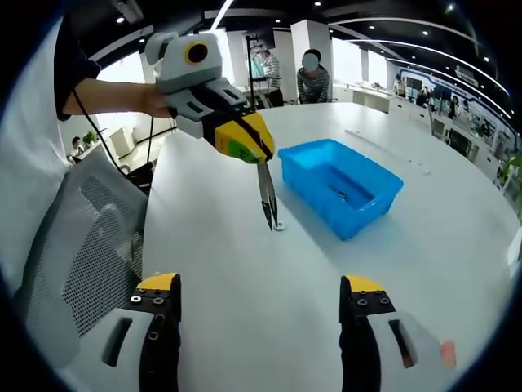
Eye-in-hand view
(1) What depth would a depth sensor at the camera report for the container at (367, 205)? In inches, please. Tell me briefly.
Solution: Close to 5.9 in.
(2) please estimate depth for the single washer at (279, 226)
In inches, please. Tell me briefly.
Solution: It's roughly 8.5 in from the lens.
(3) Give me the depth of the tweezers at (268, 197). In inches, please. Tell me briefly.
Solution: 6.8 in from the camera.
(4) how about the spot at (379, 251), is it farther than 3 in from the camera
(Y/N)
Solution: Y.
